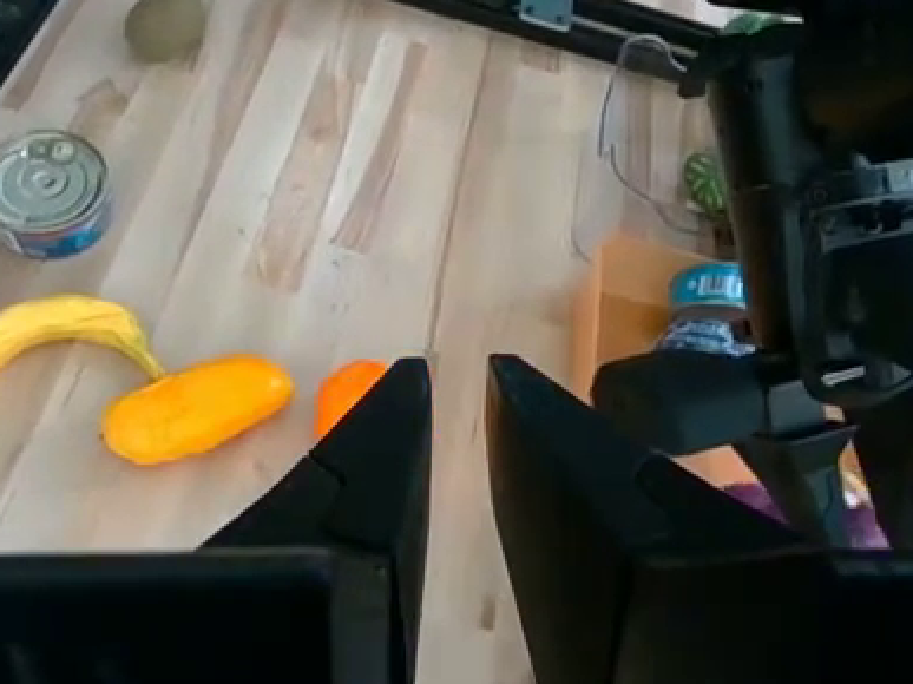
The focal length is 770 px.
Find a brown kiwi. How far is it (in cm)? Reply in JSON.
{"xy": [163, 22], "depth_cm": 62.1}
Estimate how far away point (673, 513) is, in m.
0.064
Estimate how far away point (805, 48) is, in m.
0.260
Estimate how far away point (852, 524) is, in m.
0.307
